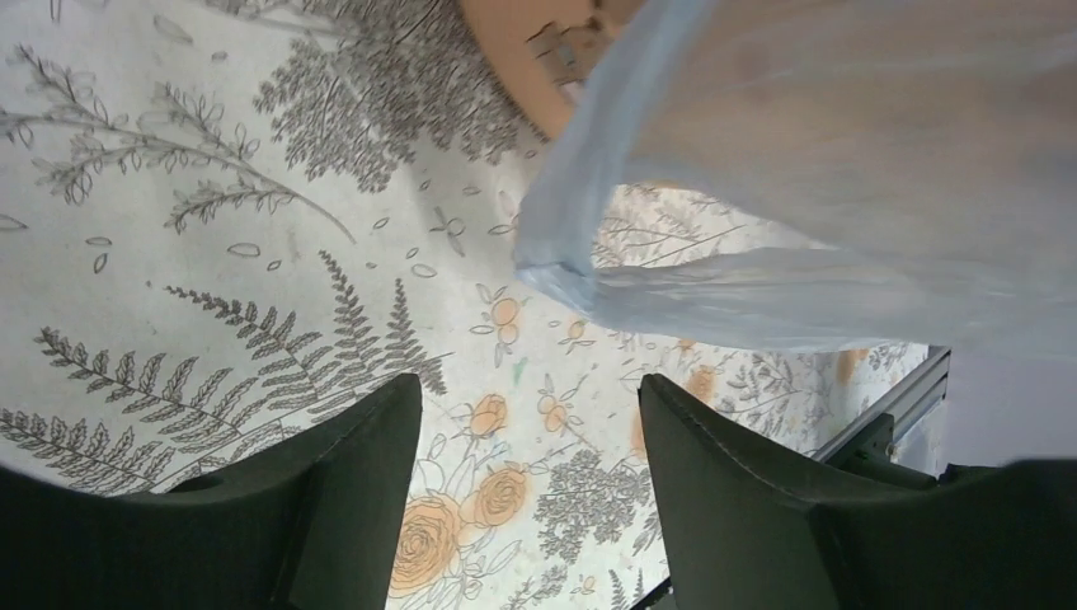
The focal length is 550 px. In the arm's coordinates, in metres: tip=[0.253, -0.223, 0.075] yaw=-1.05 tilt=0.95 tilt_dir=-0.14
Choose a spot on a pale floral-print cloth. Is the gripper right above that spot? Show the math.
Pale floral-print cloth: pixel (271, 159)
Spot straight below the gripper: (414, 337)
Gap right in the image ~ -0.045 m
Gap up in the image ~ 0.060 m
Image right, in the arm's axes = (cos(yaw), sin(yaw)) = (cos(-1.05), sin(-1.05)) = (0.498, -0.867)
Image up, in the arm's axes = (-sin(yaw), cos(yaw)) = (0.867, 0.498)
Move = gap right * image right + gap up * image up = -0.045 * (0.498, -0.867) + 0.060 * (0.867, 0.498) = (0.030, 0.069) m
Target = tip + move = (0.253, -0.223) + (0.030, 0.069) = (0.283, -0.154) m
Distance to move = sqrt(0.030**2 + 0.069**2) = 0.075 m
Lined up (within 0.02 m)? 0.075 >= 0.02, so no
